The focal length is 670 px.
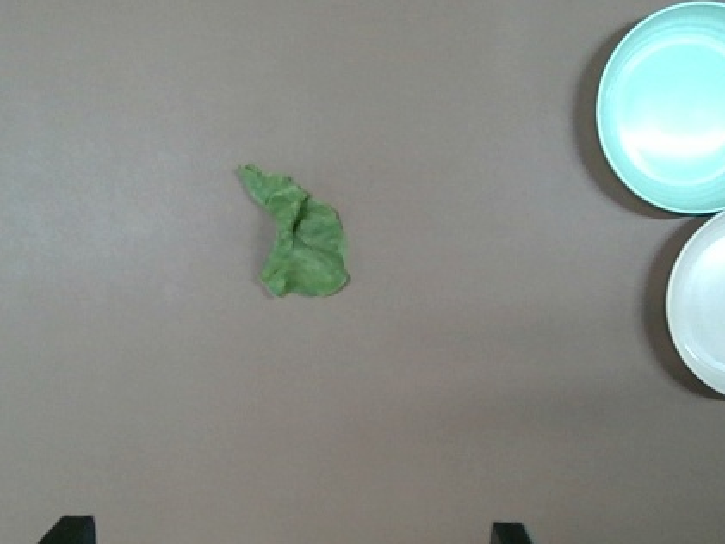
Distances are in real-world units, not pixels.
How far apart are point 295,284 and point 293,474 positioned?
0.191 metres

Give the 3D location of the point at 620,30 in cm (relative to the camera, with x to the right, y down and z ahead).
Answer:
(25.1, -23.5, 66.9)

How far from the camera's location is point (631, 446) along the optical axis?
0.682m

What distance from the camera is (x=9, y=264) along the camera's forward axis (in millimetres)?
633

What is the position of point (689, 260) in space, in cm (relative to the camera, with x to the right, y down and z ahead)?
(32.0, -1.0, 66.6)

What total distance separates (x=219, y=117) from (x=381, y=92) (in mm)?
158

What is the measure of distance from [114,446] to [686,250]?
1.939 feet

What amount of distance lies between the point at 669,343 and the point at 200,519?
19.87 inches

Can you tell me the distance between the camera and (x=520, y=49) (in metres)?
0.662

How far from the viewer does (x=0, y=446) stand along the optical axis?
2.089 ft

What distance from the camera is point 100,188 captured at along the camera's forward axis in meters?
0.637

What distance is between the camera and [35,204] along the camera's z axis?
0.633m

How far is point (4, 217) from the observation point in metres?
0.631

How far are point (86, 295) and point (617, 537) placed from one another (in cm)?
59.0

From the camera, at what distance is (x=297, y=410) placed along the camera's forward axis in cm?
65.7

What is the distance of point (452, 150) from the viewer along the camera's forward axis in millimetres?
660

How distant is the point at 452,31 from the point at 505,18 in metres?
0.054

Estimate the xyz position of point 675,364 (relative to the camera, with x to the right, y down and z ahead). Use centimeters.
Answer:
(31.7, 9.4, 68.3)
